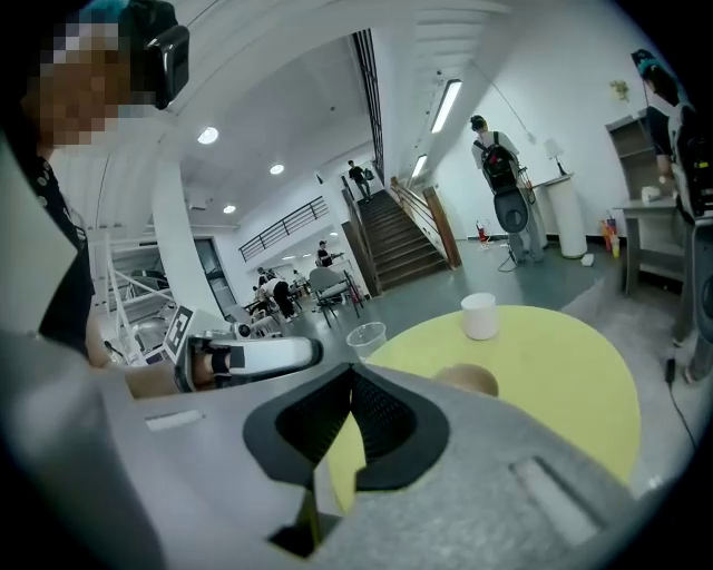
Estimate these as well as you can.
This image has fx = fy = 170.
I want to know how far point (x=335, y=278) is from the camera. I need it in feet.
6.3 ft
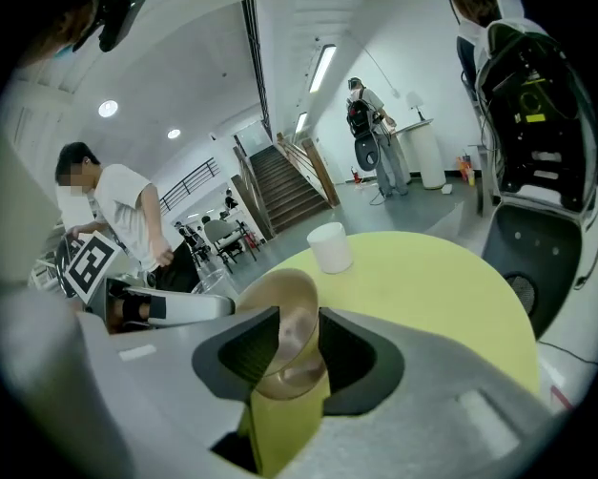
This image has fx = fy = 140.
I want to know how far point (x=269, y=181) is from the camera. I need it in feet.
12.1 ft
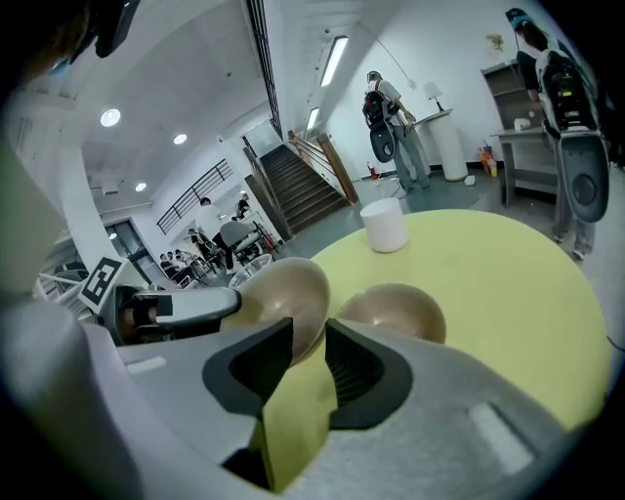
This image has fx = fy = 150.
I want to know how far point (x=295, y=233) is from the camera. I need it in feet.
8.5 ft
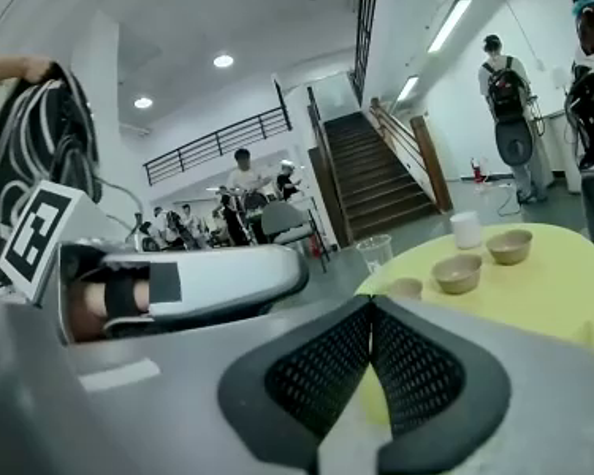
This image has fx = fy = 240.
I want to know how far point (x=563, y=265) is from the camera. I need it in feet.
0.9 ft
